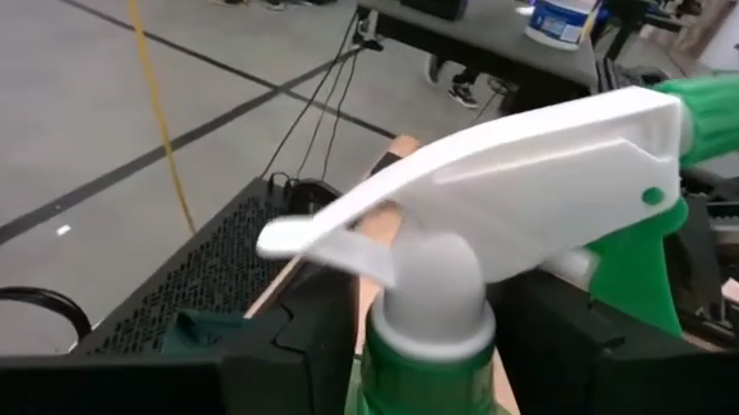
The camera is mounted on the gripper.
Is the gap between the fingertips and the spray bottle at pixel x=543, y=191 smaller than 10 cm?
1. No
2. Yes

2

